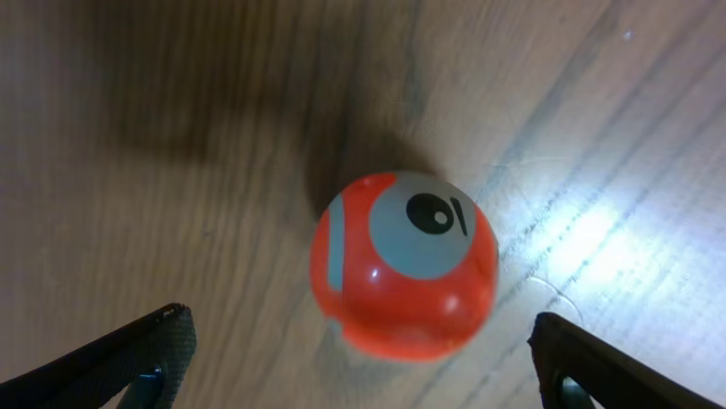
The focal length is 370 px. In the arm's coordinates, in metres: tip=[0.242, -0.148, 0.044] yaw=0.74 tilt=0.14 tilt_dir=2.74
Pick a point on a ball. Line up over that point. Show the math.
Ball: at (404, 256)
Where the gripper would land: (359, 334)
Error right in the image ~ 0.010 m
Error up in the image ~ 0.023 m
Image right, in the arm's axes = (cos(yaw), sin(yaw)) = (cos(0.74), sin(0.74)) = (0.738, 0.674)
Image up, in the arm's axes = (-sin(yaw), cos(yaw)) = (-0.674, 0.738)
Move = error right * image right + error up * image up = 0.010 * (0.738, 0.674) + 0.023 * (-0.674, 0.738) = (-0.008, 0.024) m
Target = tip + move = (0.242, -0.148) + (-0.008, 0.024) = (0.234, -0.124) m
Distance to move = sqrt((-0.008)**2 + 0.024**2) = 0.025 m
Lined up already (within 0.02 m)? 0.025 >= 0.02, so no
